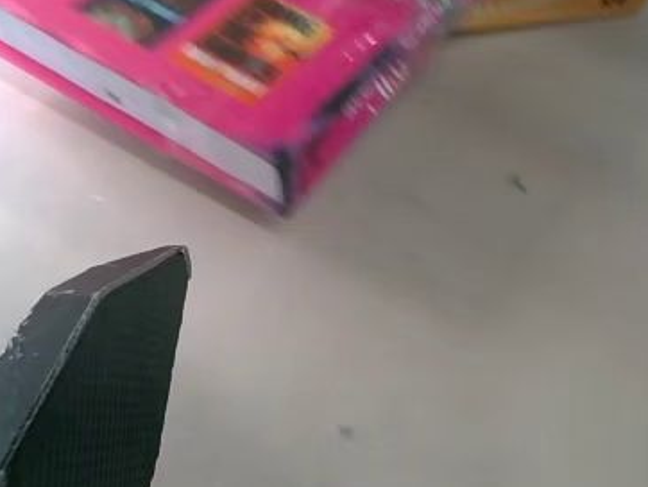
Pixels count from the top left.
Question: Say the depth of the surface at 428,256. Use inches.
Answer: 6.9 inches

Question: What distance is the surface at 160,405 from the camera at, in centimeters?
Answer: 9.0 centimeters

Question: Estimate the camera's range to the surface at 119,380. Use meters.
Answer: 0.078 meters

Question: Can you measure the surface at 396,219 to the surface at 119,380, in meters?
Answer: 0.112 meters

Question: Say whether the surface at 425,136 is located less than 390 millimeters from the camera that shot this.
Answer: Yes

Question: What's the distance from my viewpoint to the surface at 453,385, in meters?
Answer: 0.154 meters

